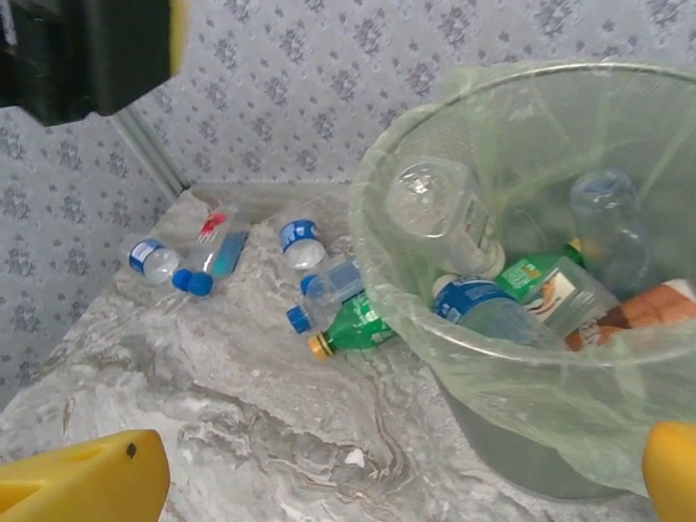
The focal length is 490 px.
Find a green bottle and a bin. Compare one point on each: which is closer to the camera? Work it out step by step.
Green bottle: at (357, 328), depth ≈ 54.7 cm
Bin: at (563, 420), depth ≈ 23.0 cm
Depths: 23.0 < 54.7
Closer to the camera: bin
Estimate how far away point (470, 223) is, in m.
0.329
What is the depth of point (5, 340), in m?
0.711
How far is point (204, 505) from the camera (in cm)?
50.1
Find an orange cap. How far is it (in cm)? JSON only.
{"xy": [319, 346], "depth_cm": 55.4}
